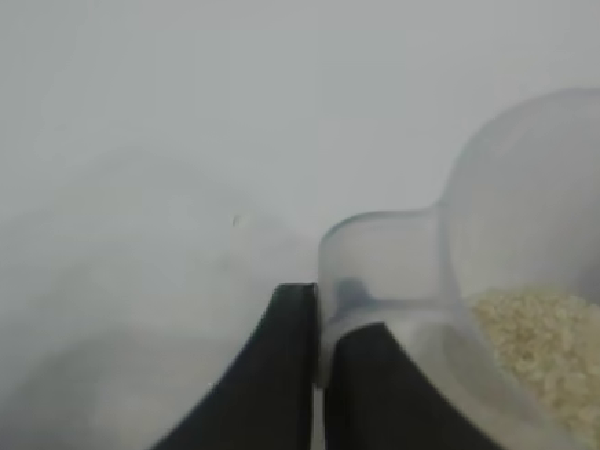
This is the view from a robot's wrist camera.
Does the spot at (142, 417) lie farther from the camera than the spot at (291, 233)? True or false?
false

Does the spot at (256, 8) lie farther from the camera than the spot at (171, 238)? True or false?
true

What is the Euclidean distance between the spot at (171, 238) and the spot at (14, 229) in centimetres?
4.7 centimetres

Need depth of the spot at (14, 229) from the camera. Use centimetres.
22.6 centimetres

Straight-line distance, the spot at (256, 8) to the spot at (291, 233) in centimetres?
12.4 centimetres

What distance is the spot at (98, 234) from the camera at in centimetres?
22.9 centimetres

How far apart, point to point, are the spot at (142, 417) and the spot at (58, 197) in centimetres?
8.0 centimetres

